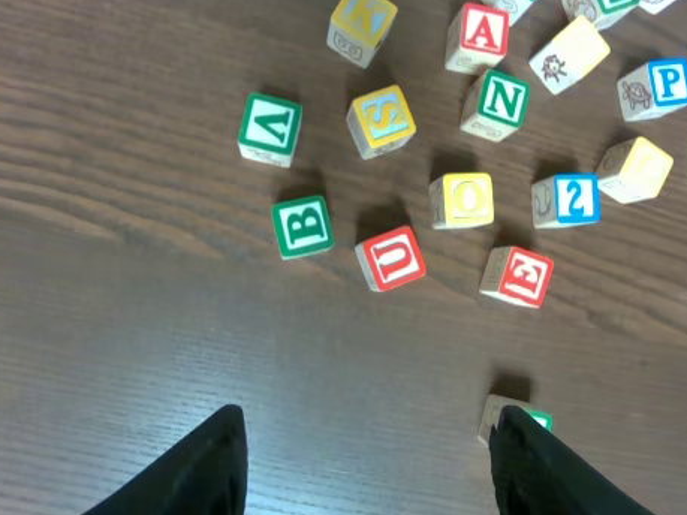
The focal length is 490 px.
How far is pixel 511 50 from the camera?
1.054ft

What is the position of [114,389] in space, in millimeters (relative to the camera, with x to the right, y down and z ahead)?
(-131, 76, 284)

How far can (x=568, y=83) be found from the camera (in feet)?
1.006

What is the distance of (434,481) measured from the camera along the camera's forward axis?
30.3cm

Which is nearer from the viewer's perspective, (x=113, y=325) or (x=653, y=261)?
(x=113, y=325)

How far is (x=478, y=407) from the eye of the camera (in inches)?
12.14

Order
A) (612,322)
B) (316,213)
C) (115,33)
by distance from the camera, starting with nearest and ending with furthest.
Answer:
(316,213) → (115,33) → (612,322)

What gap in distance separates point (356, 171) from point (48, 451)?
24.0cm

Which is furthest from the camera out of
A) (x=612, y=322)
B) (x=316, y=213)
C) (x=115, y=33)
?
(x=612, y=322)

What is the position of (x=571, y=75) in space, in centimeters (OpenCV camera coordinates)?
(14.4, -11.5, 30.0)

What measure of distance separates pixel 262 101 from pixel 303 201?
59 mm

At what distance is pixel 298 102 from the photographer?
0.303 m

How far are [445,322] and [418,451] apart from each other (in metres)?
0.083

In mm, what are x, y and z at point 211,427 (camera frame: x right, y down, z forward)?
(-22, 29, 84)

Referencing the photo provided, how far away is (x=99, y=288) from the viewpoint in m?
0.285

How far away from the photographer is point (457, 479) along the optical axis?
30.5 centimetres

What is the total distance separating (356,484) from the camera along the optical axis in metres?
0.297

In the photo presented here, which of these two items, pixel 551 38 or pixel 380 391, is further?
pixel 551 38

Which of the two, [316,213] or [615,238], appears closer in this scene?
[316,213]

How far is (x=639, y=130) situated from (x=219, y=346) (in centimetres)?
31.8

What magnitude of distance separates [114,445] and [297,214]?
0.169 metres

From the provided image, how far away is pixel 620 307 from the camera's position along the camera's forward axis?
323mm

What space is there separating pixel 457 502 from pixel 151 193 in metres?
0.268
